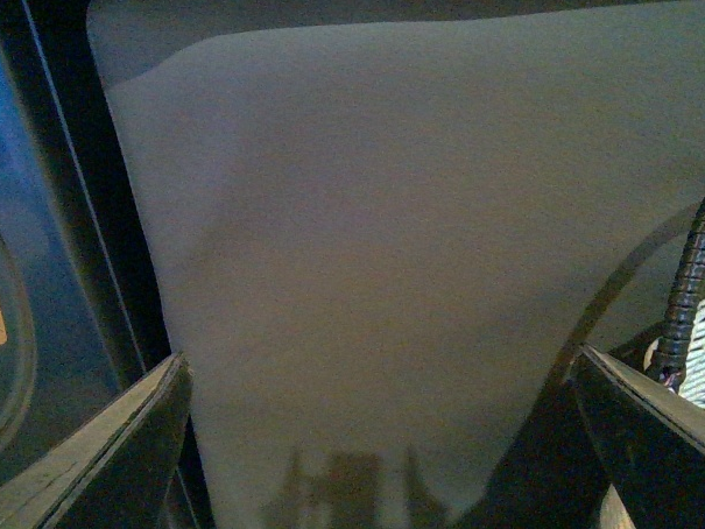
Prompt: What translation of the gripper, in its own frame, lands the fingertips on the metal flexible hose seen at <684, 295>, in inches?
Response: Right: 5.3 inches, down: 1.5 inches and forward: 3.0 inches.

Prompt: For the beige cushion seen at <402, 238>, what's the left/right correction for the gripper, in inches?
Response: Right: 1.3 inches.

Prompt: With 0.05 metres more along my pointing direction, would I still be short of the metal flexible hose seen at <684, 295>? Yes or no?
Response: Yes.

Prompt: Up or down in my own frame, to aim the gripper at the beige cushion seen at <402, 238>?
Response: Down.

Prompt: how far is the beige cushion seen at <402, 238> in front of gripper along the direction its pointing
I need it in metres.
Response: 0.167 metres.

